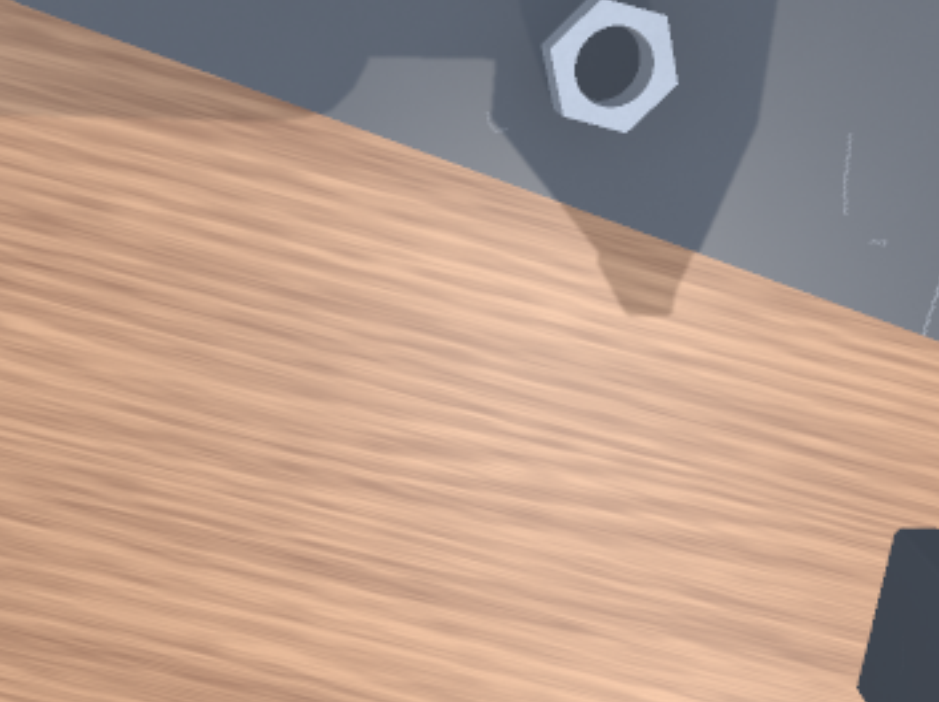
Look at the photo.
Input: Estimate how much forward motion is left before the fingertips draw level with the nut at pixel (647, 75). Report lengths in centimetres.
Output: In the gripper's forward direction, the gap from the tips to the nut at pixel (647, 75) measures 6.6 centimetres.
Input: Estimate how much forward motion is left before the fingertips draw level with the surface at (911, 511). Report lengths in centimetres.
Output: In the gripper's forward direction, the gap from the tips to the surface at (911, 511) measures 7.2 centimetres.
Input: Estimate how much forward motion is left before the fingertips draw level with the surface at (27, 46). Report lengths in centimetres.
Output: In the gripper's forward direction, the gap from the tips to the surface at (27, 46) measures 7.2 centimetres.
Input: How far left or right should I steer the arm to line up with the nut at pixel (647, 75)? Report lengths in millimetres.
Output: For the fingers to line up with the nut at pixel (647, 75), the hand should shift 33 millimetres right.
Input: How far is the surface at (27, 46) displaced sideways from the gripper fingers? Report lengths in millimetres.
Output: I need to move sideways to line up with the surface at (27, 46), and the move is 56 millimetres left.
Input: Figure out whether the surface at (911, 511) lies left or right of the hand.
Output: To grasp the surface at (911, 511), the jaws have to slide right.
